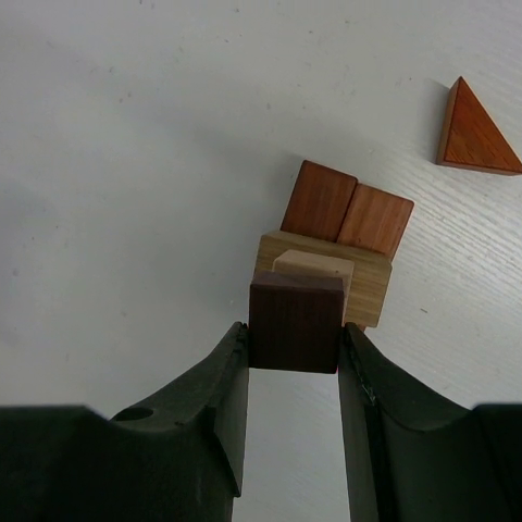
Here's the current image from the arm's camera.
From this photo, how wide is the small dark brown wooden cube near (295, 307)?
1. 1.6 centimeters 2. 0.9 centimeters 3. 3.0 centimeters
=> 3.
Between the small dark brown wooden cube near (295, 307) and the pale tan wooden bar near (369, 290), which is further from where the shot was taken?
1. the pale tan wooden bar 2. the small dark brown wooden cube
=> 1.
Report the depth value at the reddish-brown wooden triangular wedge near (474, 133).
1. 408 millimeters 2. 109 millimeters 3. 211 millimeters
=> 3.
